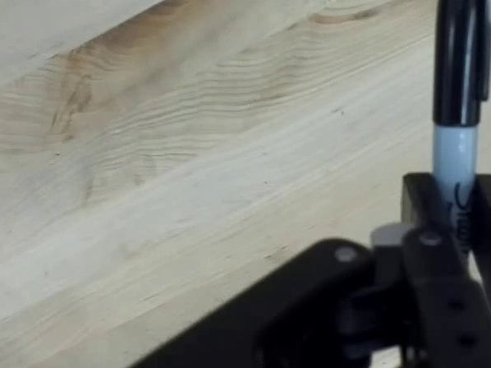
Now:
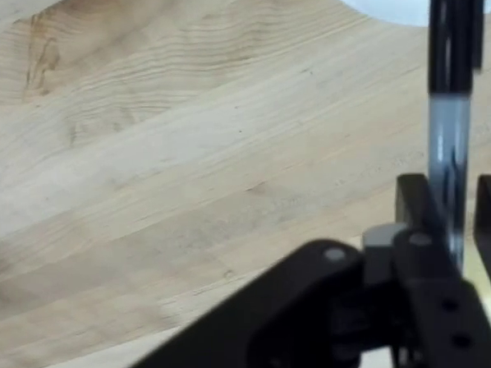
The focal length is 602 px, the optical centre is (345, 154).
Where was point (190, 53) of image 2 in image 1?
[224, 91]
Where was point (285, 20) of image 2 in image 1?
[320, 54]
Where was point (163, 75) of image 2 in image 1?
[194, 116]
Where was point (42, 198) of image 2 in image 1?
[42, 272]
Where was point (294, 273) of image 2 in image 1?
on the gripper
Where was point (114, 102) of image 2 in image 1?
[139, 148]
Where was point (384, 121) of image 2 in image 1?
[414, 168]
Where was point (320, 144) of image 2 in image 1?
[348, 198]
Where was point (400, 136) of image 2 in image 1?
hidden
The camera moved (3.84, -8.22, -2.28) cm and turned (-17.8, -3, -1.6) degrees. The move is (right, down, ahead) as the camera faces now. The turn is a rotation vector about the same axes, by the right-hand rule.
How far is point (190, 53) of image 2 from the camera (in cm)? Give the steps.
Same point in image 1: (224, 91)
Lens distortion: small
Corrected for the turn = (224, 91) rotated by (17.8, 3, 1.6) degrees = (252, -113)
Parallax in y = -113 − 53 = -166 px
Pixels from centre = -113 − 154 = -267 px
Depth = (focal length × move down − pixels from centre × move ahead) / parallax = (602 × (-8.22) − (-267) × (-2.28)) / (-166) = (-4948.44 − 608.76) / (-166) = -5557.2 / (-166) = 33.5 cm
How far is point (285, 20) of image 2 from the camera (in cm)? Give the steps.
Same point in image 1: (320, 54)
Lens distortion: small
Corrected for the turn = (320, 54) rotated by (17.8, 3, 1.6) degrees = (357, -156)
Parallax in y = -156 − 20 = -176 px
Pixels from centre = -156 − 154 = -310 px
Depth = (focal length × move down − pixels from centre × move ahead) / parallax = (602 × (-8.22) − (-310) × (-2.28)) / (-176) = (-4948.44 − 706.8) / (-176) = -5655.24 / (-176) = 32.1 cm
